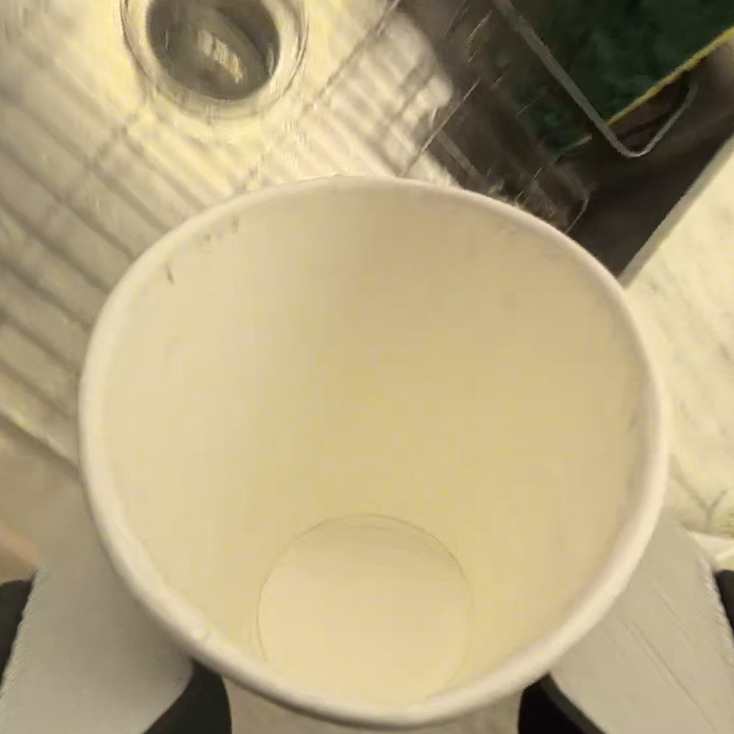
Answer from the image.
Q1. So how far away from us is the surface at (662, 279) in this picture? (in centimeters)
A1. Approximately 33 cm.

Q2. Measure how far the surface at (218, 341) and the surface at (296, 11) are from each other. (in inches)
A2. Approximately 17 in.

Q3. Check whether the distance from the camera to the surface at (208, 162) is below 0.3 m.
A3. No.

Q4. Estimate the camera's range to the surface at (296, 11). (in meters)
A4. Approximately 0.47 m.

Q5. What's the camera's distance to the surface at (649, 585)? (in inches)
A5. Approximately 3 in.

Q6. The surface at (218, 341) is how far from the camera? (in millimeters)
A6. Approximately 110 mm.

